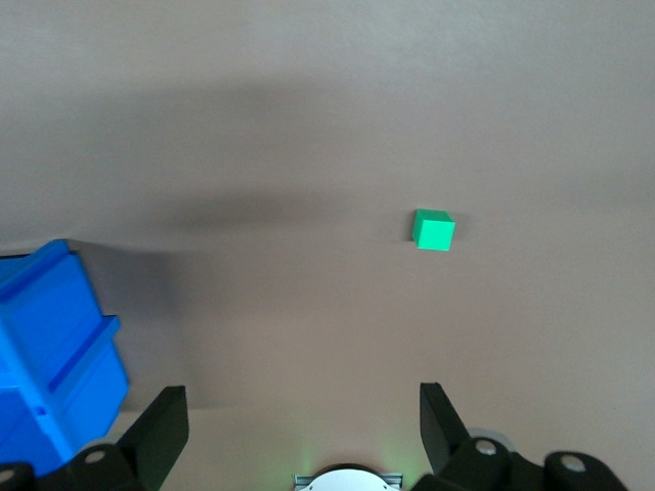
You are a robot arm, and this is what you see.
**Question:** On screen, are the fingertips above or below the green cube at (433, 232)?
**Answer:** Below

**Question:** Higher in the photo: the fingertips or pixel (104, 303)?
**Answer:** Pixel (104, 303)

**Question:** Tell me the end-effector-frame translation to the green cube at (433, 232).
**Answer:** Right 13 centimetres, then up 4 centimetres, then forward 27 centimetres

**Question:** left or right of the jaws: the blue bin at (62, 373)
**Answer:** Left

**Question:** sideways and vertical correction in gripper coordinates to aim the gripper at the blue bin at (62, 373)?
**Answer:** Left 28 centimetres, then down 11 centimetres

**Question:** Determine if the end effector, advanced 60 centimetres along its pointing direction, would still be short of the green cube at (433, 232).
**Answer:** No

